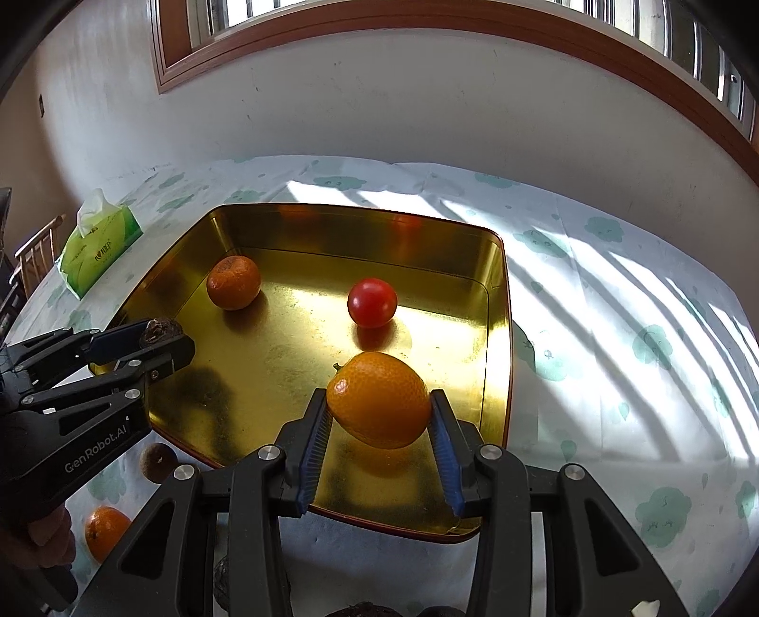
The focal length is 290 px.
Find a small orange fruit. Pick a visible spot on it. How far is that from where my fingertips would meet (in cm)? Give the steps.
Where the fingertips would meet: at (380, 402), depth: about 12.9 cm
Small orange fruit: at (378, 399), depth: about 10.0 cm
Forward = object depth - fingertip depth = 10.0 - 12.9 = -2.9 cm
Right of the fingertips: about -0.1 cm
Down from the fingertips: about -0.9 cm
Total distance = sqrt(forward^2 + right^2 + down^2) = sqrt((-2.9)^2 + (-0.1)^2 + (-0.9)^2) = 3.0 cm
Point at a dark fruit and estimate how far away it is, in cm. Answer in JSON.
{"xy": [159, 457], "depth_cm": 11.3}
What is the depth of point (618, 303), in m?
0.200
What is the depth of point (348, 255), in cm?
22.9
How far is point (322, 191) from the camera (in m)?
0.321
